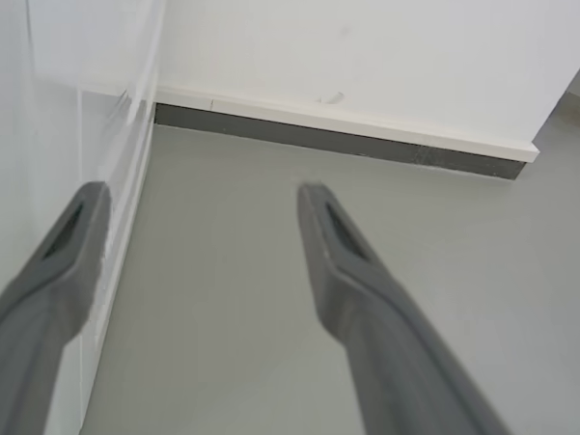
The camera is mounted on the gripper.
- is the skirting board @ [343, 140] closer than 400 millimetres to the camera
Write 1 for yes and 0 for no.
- 0
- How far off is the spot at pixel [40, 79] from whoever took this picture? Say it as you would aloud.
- One hundred forty-eight millimetres
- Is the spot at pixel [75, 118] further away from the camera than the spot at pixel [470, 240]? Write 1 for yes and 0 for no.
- 0
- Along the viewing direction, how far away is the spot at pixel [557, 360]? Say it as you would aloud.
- Six hundred ninety millimetres
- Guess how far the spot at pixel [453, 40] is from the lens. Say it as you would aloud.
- Seven hundred eighty-three millimetres
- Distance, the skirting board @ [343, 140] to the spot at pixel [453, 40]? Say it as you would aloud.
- Two hundred thirty-eight millimetres
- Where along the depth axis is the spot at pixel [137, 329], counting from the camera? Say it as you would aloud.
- Five hundred forty-nine millimetres
